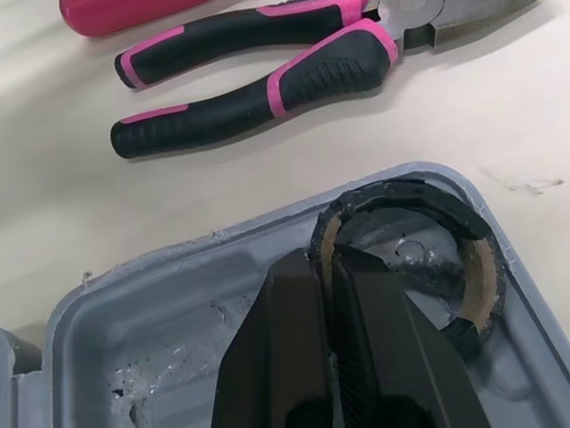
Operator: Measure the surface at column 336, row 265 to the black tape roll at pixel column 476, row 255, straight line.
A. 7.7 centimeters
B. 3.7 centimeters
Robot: B
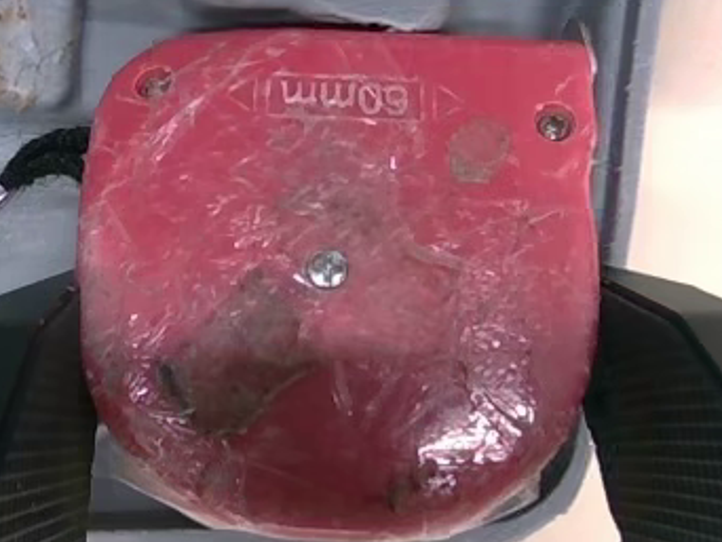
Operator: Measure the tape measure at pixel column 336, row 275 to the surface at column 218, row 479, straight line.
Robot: 2.4 centimeters
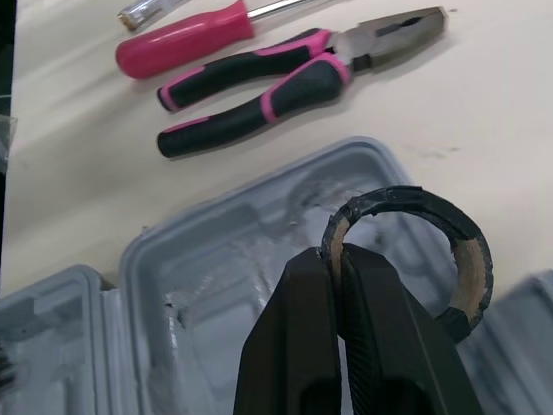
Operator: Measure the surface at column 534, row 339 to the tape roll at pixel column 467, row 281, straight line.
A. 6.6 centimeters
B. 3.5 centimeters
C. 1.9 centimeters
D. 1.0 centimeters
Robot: B
